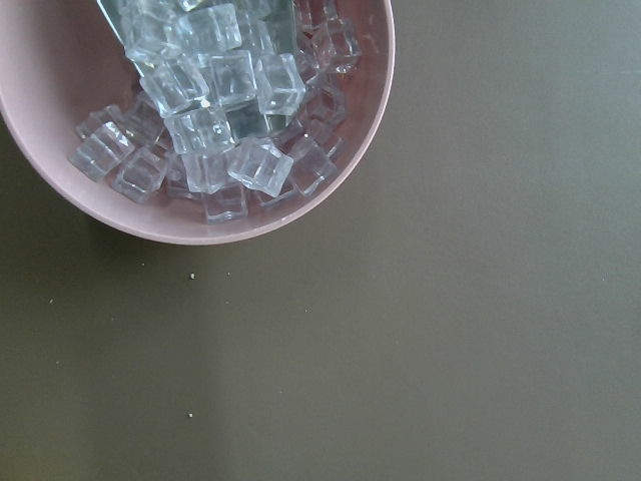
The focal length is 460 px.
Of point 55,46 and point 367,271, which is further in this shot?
point 367,271

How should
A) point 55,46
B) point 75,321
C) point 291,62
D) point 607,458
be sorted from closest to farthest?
point 291,62
point 55,46
point 75,321
point 607,458

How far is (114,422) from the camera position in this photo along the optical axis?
1.072ft

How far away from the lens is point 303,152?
25.6cm

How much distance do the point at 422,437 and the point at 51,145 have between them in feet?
1.007

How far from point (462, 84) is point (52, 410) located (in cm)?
37.0

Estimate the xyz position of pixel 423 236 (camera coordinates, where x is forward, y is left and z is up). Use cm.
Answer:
(33.5, -7.3, 0.1)

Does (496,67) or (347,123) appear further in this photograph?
(496,67)

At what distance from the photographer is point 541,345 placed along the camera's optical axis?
0.343 m

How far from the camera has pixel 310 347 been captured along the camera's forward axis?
333mm

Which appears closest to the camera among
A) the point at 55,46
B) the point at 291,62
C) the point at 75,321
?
the point at 291,62

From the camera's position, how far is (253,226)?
23.9 cm

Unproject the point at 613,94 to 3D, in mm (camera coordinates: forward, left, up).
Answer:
(339, -214, 106)

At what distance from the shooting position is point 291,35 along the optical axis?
0.778 feet

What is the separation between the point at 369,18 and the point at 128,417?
0.304m

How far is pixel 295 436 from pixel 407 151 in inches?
8.67

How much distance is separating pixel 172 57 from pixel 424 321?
237 mm

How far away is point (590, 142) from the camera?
0.339 m

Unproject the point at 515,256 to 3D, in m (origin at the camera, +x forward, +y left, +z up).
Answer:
(0.339, -0.142, -0.012)

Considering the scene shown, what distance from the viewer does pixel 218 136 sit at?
0.807 feet

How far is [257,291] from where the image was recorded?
330 mm

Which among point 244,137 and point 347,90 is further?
point 347,90

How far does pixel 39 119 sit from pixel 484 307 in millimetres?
306
